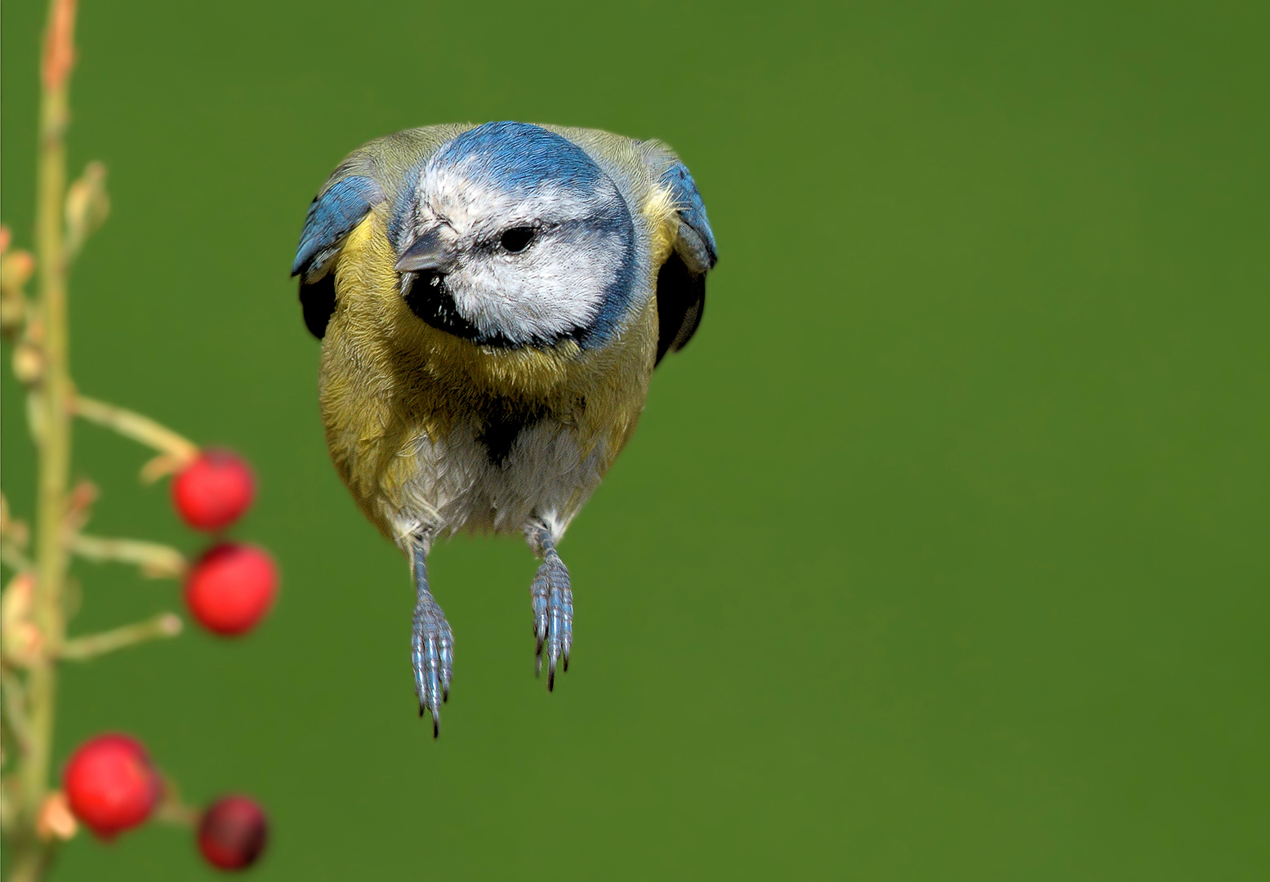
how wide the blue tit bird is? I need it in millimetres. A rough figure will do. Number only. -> 36
